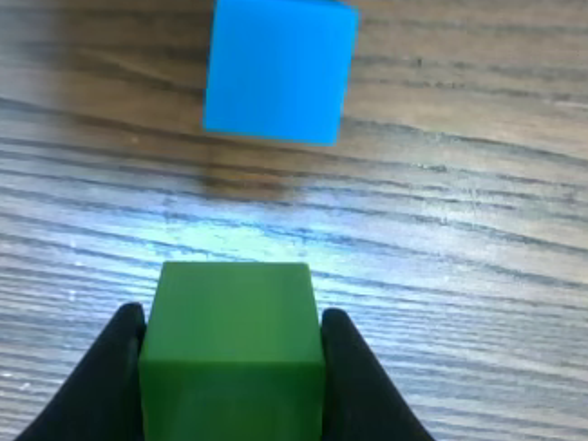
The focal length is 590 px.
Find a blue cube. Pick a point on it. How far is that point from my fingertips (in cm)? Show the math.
Where the fingertips would meet: pixel (234, 341), depth ≈ 9.9 cm
Blue cube: pixel (279, 64), depth ≈ 10.9 cm
Forward = object depth − fingertip depth = 10.9 − 9.9 = 1.0 cm
Right of the fingertips ≈ 0.8 cm
Down from the fingertips ≈ -4.8 cm
Straight-line distance = √(forward² + right² + down²) = √(1.0² + 0.8² + (-4.8)²) = 5.0 cm
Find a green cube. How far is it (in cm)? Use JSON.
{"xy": [230, 369], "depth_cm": 7.8}
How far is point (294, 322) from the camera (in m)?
0.086
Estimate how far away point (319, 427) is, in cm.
8.0
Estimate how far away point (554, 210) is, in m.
0.146
